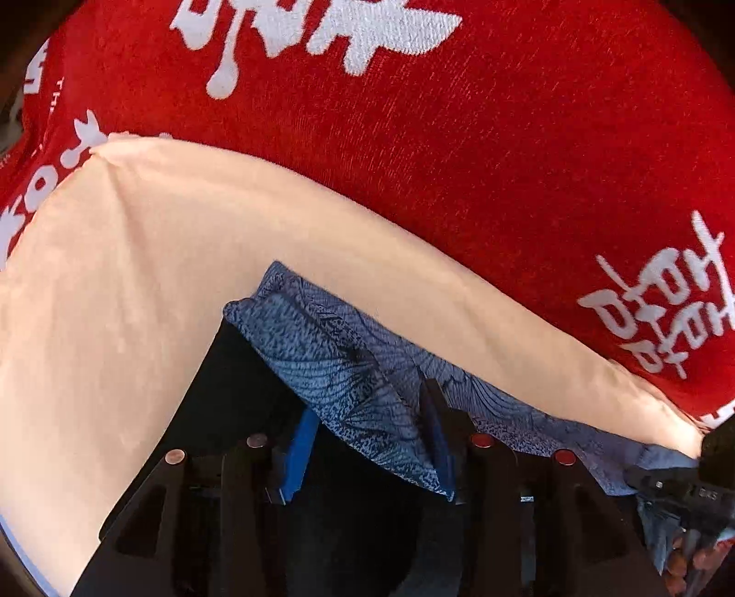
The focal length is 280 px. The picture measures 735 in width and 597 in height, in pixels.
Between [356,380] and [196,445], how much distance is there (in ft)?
0.24

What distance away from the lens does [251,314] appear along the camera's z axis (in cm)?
11.3

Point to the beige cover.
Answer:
(115, 299)

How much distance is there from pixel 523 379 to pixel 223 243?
0.22m

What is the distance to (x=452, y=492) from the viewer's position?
65 mm

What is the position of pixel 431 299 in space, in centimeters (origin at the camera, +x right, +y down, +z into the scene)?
(3.9, -0.6, 17.5)

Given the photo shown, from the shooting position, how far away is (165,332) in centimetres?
12.8

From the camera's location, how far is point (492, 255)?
17.1cm

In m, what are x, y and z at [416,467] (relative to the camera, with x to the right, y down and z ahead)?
(0.017, 0.057, 0.089)

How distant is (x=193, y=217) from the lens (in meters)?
0.15

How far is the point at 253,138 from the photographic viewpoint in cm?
15.5

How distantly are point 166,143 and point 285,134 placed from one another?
132 millimetres

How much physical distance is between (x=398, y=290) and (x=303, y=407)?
0.312 feet

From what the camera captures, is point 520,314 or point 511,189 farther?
point 520,314

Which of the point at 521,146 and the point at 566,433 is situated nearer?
the point at 521,146

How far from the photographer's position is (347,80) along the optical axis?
4.22 inches

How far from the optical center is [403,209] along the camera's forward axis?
17.0cm

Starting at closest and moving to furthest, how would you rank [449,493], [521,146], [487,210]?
[449,493], [521,146], [487,210]
